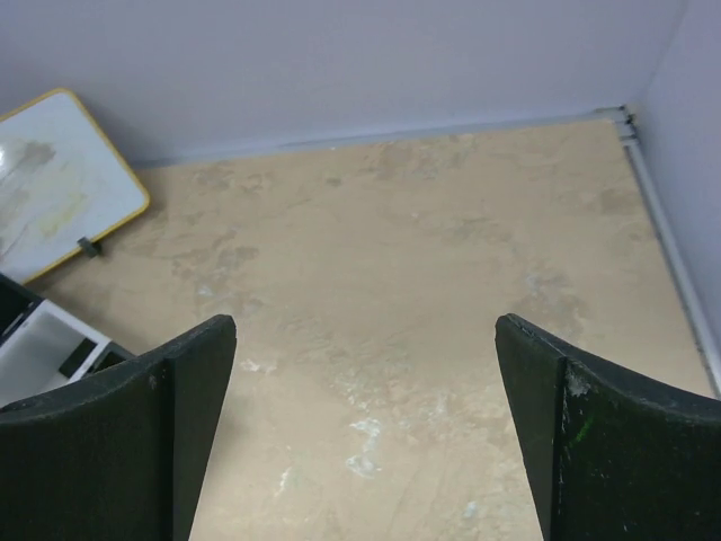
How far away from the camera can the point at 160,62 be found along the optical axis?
0.593 meters

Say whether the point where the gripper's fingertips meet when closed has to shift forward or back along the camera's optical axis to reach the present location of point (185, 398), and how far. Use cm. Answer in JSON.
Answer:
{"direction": "back", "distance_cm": 4.1}

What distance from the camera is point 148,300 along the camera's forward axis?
59.1 centimetres

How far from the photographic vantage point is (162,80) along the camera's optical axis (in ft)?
2.028

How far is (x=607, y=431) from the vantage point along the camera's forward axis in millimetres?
81

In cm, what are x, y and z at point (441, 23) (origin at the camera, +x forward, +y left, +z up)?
(52.8, -8.8, 30.5)

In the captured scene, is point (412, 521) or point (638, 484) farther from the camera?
point (412, 521)

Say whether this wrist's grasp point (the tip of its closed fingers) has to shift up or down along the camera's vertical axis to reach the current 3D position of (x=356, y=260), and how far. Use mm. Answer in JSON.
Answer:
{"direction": "up", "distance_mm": 36}

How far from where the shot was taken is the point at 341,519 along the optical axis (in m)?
0.429

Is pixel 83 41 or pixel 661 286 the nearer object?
pixel 661 286

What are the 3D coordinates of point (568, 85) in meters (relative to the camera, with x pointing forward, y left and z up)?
(0.595, -0.272, 0.260)

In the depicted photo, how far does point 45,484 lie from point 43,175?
27.99 inches

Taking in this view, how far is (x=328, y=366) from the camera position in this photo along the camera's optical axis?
0.507m

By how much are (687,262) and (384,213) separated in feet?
1.195

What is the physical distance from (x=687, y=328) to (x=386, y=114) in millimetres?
468

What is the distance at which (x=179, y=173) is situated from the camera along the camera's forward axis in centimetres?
70.1

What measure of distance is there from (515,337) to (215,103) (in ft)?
2.108

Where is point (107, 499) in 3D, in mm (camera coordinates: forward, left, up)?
(77, 46, -39)

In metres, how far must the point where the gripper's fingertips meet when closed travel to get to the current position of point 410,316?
0.377

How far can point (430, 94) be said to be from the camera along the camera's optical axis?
0.619m

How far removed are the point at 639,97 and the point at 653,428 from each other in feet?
2.246

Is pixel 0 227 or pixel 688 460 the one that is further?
pixel 0 227

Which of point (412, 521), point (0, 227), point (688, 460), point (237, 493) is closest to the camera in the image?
point (688, 460)

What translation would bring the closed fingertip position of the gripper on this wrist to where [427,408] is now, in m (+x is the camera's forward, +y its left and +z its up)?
(0.318, -0.064, -0.124)

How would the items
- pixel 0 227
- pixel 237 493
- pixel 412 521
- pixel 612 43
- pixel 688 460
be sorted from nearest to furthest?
1. pixel 688 460
2. pixel 412 521
3. pixel 237 493
4. pixel 612 43
5. pixel 0 227

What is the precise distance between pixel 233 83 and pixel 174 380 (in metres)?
0.611

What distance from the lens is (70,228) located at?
0.620 m
